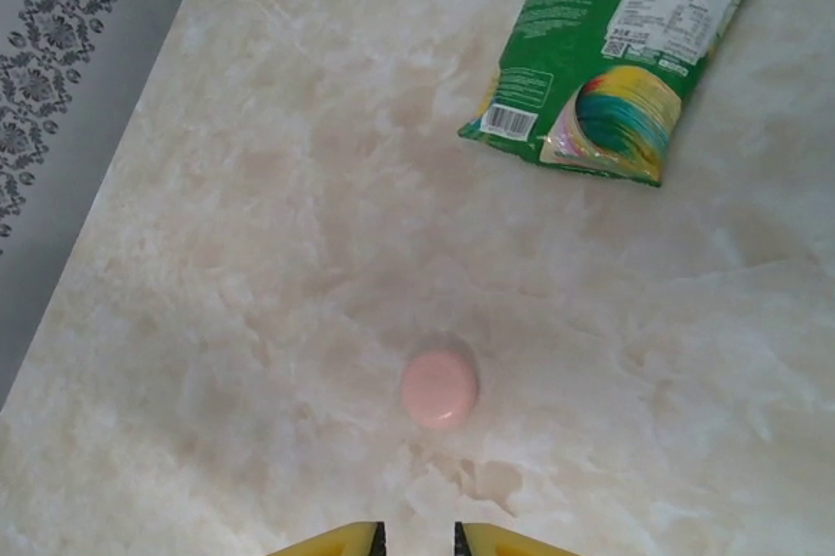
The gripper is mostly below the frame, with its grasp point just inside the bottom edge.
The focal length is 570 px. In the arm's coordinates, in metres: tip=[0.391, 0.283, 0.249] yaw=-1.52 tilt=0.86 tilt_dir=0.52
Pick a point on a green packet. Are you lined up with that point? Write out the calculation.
Green packet: at (600, 69)
Going straight down, the gripper lands at: (628, 519)
Offset right in the picture ≈ 0.018 m (measured in the arm's xy plane; from this camera angle, the point appears left of the landing spot)
Offset up in the picture ≈ 0.250 m
Picture right, in the arm's axes = (cos(yaw), sin(yaw)) = (cos(-1.52), sin(-1.52)) = (0.051, -0.999)
Picture up, in the arm's axes = (-sin(yaw), cos(yaw)) = (0.999, 0.051)
Move = offset right · picture right + offset up · picture up = 0.018 · (0.051, -0.999) + 0.250 · (0.999, 0.051) = (0.251, -0.005) m
Goal = tip + move = (0.391, 0.283) + (0.251, -0.005) = (0.642, 0.278) m
Length of the move = √(0.251² + (-0.005)²) = 0.251 m
Lined up (within 0.02 m)? 0.251 ≥ 0.02, so no
